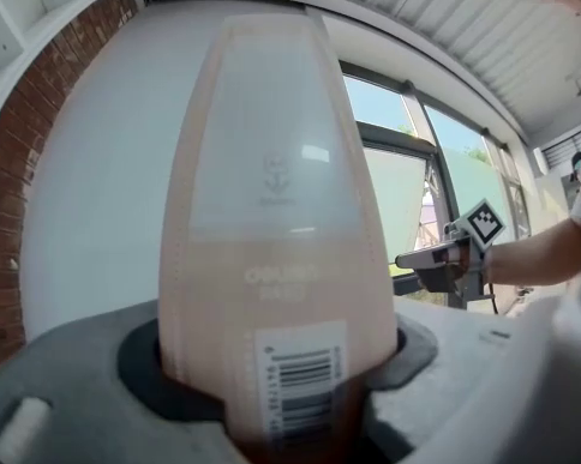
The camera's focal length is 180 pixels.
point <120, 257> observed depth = 34.4 centimeters.
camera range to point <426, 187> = 111.1 centimeters.
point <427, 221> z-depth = 114.1 centimeters.
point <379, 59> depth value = 90.7 centimeters.
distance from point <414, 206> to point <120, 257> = 155.4 centimeters.
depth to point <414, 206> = 115.7 centimeters.
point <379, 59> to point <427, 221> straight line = 126.1 centimeters.
